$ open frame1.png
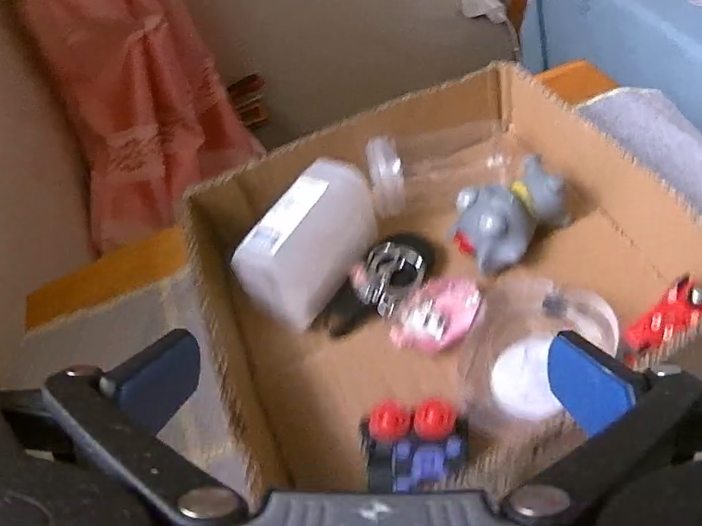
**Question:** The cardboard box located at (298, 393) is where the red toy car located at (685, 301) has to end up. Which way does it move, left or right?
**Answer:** Left

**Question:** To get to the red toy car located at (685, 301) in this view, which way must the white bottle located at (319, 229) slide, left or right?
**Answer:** Right

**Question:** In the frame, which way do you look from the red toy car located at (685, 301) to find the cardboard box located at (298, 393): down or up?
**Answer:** Down

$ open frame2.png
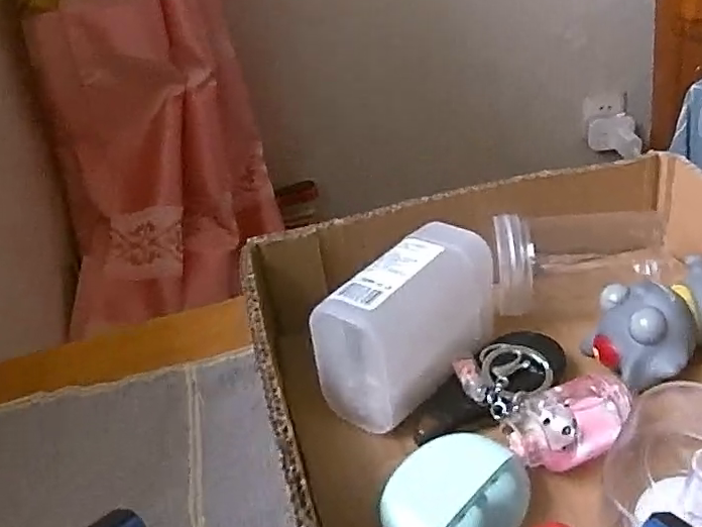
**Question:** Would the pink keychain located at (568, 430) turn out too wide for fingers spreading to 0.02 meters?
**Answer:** Yes

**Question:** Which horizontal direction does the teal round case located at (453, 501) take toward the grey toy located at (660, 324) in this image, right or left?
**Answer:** Right

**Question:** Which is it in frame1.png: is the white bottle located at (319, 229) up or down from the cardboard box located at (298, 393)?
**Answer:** Up

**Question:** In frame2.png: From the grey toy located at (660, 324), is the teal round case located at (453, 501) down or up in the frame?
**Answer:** Down

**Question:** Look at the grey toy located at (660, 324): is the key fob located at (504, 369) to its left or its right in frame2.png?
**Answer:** Left

